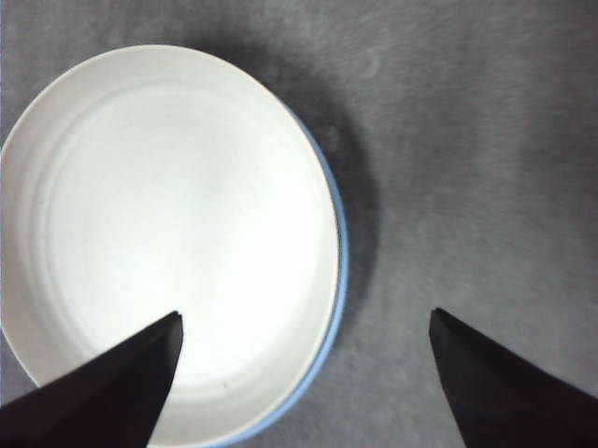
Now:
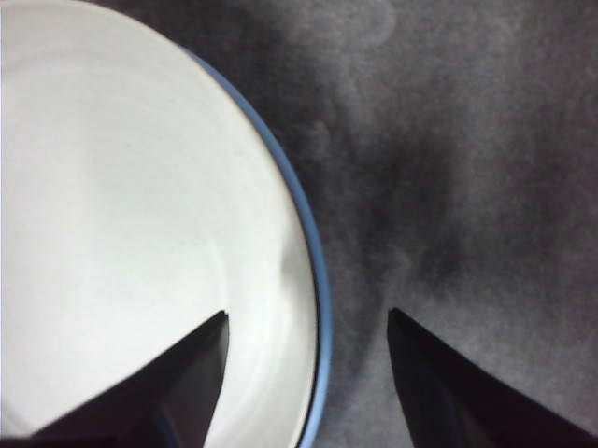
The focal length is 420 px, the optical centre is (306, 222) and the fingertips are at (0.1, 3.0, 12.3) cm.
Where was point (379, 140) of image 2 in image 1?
[372, 137]
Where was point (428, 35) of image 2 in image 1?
[400, 71]
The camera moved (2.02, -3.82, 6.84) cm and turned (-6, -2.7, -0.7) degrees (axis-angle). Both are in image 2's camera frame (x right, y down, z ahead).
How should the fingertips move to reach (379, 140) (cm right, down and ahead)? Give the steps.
Same point in image 1: (372, 137)
Lens distortion: small
Corrected for the turn = (372, 137) rotated by (6, 2.7, 0.7) degrees = (396, 90)
Shift in y = 90 − 140 = -50 px
Pixels from centre = 90 − 222 = -132 px
Depth = (focal length × move down − pixels from centre × move ahead) ÷ shift = (420 × (-3.82) − (-132) × 6.84) ÷ (-50) = (-1604.4 − (-902.88)) ÷ (-50) = -701.52 ÷ (-50) = 14.0 cm
Right of the camera = (x − centre x) × depth ÷ focal length = (379 − 306) × 14.0 ÷ 420 = 2.4 cm
Down from the camera = (y − centre y) × depth ÷ focal length = (140 − 222) × 14.0 ÷ 420 = -2.7 cm
From the fingertips = (right, down, depth) − fingertips = (2.4, -2.7, 14.0) − (0.1, 3.0, 12.3) = (2.3, -5.7, 1.7) cm
Between the fingers? no
